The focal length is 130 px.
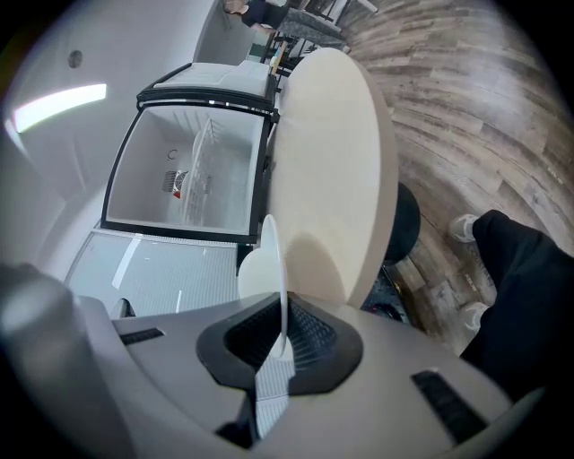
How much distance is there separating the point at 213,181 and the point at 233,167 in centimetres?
10.4

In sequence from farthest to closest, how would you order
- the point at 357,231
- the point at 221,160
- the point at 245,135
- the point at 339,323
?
1. the point at 221,160
2. the point at 245,135
3. the point at 357,231
4. the point at 339,323

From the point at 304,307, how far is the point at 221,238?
294mm

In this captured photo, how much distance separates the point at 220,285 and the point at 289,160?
3.162 ft

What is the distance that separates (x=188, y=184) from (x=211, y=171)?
8.41 inches

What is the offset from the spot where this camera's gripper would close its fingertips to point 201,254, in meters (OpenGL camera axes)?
(-0.690, -0.160, -0.871)

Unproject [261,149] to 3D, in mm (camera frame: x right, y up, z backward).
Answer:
(-78, 235, -367)

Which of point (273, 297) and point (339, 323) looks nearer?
point (339, 323)

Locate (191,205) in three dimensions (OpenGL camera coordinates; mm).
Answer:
(-285, 66, -350)

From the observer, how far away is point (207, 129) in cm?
34.9

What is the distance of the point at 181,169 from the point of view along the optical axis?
1.476 ft

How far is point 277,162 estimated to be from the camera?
1.090 ft

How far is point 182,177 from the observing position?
0.44 metres

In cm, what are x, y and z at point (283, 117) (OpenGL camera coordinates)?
(-1.1, 32.0, -33.0)

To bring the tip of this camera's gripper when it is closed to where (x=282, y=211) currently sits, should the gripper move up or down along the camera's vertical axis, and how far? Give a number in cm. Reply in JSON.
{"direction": "up", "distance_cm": 8.5}

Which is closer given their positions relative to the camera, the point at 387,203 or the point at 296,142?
the point at 387,203

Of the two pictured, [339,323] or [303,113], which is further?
[303,113]

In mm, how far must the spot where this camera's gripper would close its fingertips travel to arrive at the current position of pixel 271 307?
23

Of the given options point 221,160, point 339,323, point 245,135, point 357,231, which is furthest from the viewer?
point 221,160

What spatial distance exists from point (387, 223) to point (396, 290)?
2.522 ft

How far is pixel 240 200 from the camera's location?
535 mm

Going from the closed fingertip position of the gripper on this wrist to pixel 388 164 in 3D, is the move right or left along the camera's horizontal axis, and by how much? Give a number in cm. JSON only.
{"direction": "right", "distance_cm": 7.4}

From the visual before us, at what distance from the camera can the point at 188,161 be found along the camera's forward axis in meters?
0.46

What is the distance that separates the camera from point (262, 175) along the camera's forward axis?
1.193 feet

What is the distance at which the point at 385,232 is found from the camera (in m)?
0.08

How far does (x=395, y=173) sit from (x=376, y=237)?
4.6cm

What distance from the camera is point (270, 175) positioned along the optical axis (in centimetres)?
38.7
